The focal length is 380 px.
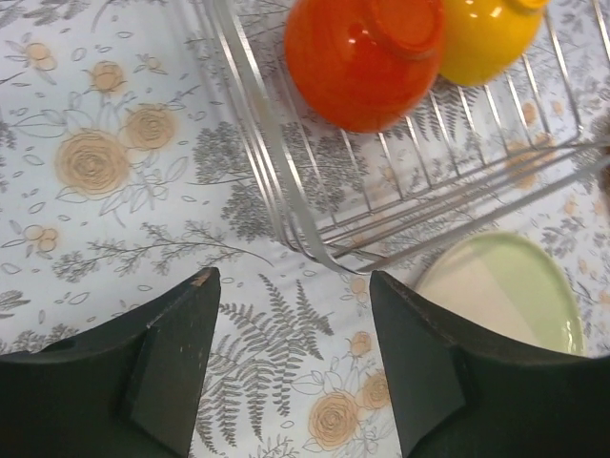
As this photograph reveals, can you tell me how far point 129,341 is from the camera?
0.252 feet

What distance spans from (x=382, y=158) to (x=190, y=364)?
23.6cm

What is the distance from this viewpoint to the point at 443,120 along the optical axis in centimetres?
32.8

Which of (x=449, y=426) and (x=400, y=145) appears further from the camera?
(x=400, y=145)

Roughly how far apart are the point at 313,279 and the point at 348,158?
9.7 cm

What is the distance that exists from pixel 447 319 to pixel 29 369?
3.37 inches

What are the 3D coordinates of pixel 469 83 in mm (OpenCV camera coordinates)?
(139, -120, 299)

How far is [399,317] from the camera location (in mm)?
109

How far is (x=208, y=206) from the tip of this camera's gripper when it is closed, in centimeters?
12.0

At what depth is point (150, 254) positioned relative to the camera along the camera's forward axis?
0.23 m

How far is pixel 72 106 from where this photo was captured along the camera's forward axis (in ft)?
0.73

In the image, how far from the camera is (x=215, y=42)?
25.8cm

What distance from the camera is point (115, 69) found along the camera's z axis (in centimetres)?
23.3

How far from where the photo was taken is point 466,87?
0.34 meters

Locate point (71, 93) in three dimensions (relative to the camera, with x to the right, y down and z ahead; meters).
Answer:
(-0.136, -0.084, 0.223)

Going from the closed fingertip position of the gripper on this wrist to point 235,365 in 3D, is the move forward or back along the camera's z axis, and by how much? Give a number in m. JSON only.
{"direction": "forward", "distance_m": 0.099}

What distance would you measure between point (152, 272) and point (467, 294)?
25.5cm

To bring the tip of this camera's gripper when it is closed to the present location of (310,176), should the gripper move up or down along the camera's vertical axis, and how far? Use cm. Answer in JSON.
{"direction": "up", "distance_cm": 5.9}

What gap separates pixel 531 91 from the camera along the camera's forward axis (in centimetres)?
37.2

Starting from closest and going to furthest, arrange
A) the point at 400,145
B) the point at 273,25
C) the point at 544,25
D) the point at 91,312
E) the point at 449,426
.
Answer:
the point at 449,426
the point at 91,312
the point at 273,25
the point at 400,145
the point at 544,25

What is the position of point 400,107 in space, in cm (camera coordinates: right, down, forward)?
(6.8, -8.3, 24.7)

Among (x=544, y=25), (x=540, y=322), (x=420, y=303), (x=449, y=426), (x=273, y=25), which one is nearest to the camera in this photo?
(x=449, y=426)

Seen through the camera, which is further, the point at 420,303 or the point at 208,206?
the point at 208,206

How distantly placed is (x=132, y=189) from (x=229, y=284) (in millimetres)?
86

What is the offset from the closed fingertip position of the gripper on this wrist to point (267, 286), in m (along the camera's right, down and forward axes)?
(-0.020, 0.020, 0.110)

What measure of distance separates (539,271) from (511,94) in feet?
0.57

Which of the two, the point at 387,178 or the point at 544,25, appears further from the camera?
the point at 544,25
